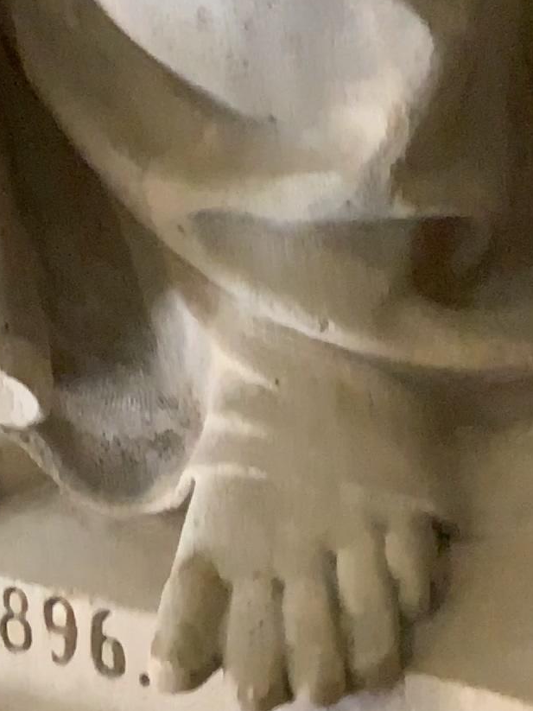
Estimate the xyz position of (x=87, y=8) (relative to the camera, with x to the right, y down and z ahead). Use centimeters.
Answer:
(-14, -28, 110)

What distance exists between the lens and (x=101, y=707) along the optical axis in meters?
1.14

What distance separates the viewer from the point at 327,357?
1.07 metres

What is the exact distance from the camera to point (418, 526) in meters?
1.02

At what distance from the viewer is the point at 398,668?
97cm

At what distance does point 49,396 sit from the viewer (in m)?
1.17

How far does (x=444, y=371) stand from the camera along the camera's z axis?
1.07 meters

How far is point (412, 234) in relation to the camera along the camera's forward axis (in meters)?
1.09

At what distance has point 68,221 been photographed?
1.22m

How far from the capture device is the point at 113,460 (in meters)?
1.25
